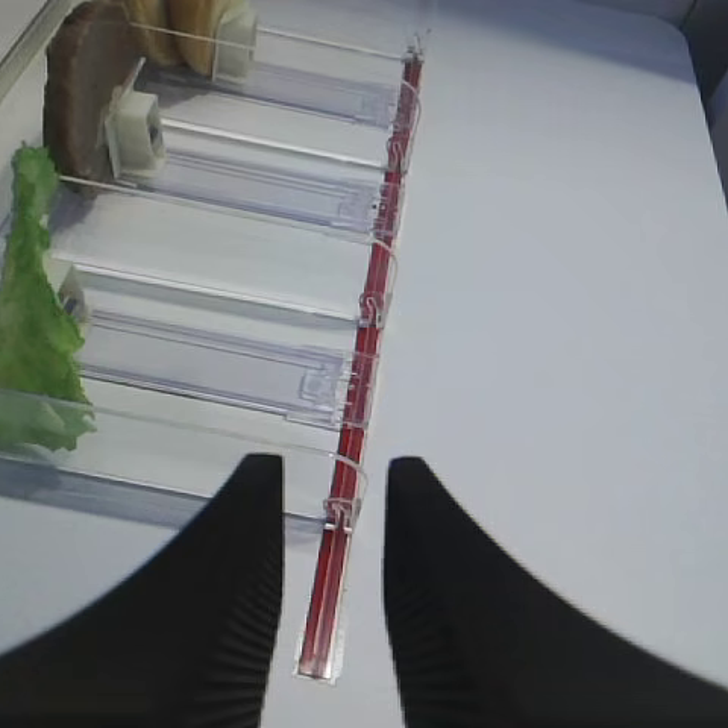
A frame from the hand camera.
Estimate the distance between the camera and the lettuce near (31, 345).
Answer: 26 cm.
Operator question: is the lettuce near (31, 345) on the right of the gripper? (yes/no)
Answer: No.
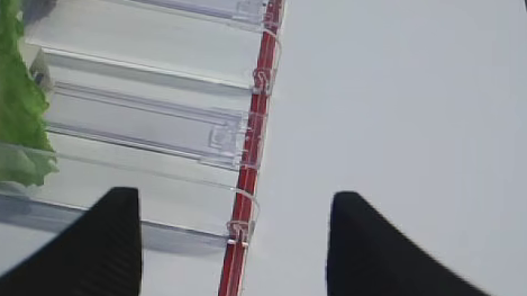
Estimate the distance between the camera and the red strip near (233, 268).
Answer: 29 cm.
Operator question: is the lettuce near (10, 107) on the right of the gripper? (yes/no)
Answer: No.
